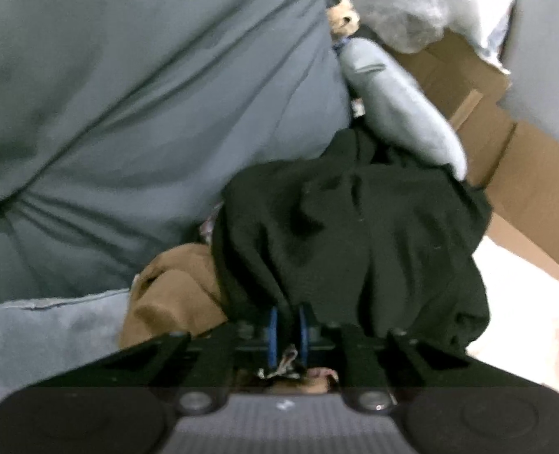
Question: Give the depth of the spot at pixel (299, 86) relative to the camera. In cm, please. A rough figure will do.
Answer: 32 cm or so.

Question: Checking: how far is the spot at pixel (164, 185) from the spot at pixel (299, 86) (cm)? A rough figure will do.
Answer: approx 18 cm

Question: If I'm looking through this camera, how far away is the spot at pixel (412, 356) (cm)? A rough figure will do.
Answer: The camera is 7 cm from the spot at pixel (412, 356).

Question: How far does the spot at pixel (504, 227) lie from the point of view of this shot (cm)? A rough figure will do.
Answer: About 49 cm.

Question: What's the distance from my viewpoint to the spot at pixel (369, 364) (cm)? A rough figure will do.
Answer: Looks like 7 cm.

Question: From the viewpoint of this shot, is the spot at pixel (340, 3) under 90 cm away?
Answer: yes

